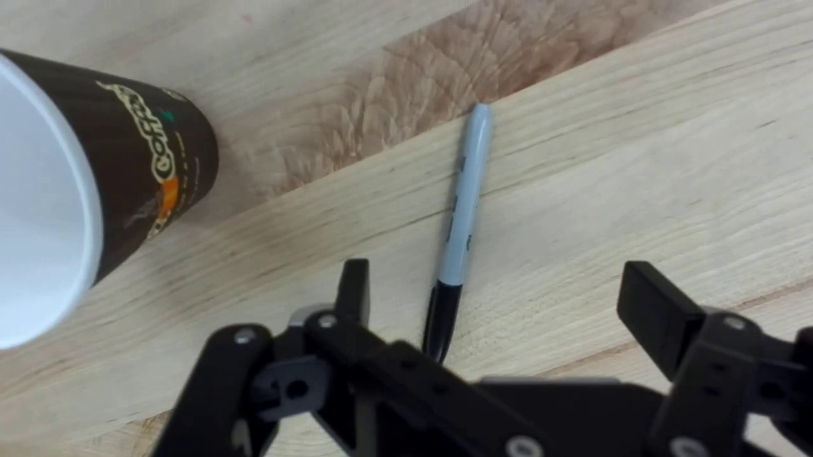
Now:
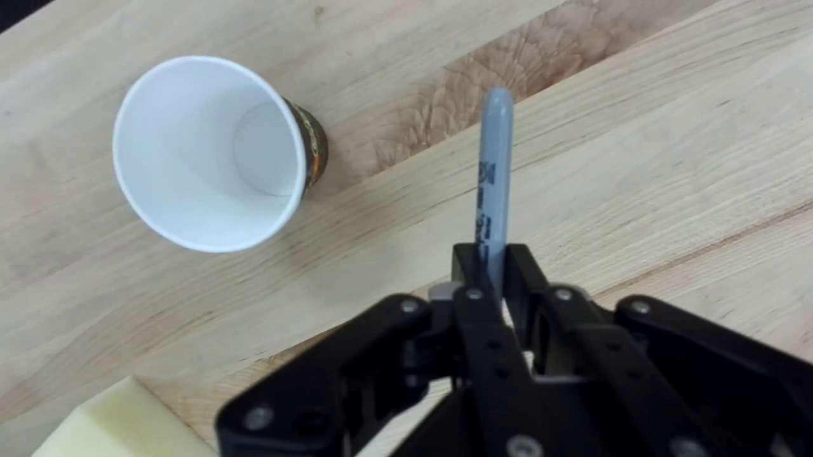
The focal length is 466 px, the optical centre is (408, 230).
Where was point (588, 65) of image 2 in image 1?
[587, 58]
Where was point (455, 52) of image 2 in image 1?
[401, 27]
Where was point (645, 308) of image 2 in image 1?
on the gripper
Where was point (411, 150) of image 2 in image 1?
[335, 162]
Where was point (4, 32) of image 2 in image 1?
out of view
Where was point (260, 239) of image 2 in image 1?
[32, 331]
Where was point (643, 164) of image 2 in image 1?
[649, 199]
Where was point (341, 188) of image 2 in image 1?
[238, 209]
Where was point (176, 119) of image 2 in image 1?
out of view
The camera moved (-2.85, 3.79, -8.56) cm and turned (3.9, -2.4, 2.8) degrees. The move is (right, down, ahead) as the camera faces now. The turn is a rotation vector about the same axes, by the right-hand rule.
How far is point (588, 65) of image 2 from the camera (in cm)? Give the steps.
In image 1: (587, 58)
Lens distortion: small
Without the rotation = (587, 58) rotated by (-3.9, 2.4, -2.8) degrees = (597, 82)
Shift in y = 82 - 65 = 17 px
Pixels from centre = 82 - 230 = -148 px
Depth = (focal length * move down - pixels from centre * move ahead) / shift = (466 * 3.79 - (-148) * (-8.56)) / 17 = (1766.14 - 1266.88) / 17 = 499.26 / 17 = 29.4 cm
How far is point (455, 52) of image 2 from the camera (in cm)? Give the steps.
In image 1: (401, 27)
Lens distortion: small
Without the rotation = (401, 27) rotated by (-3.9, 2.4, -2.8) degrees = (412, 64)
Shift in x = 412 - 455 = -43 px
Pixels from centre = 412 - 408 = 4 px
Depth = (focal length * move right - pixels from centre * move ahead) / shift = (466 * (-2.85) - 4 * (-8.56)) / (-43) = (-1328.1 - (-34.24)) / (-43) = -1293.86 / (-43) = 30.1 cm
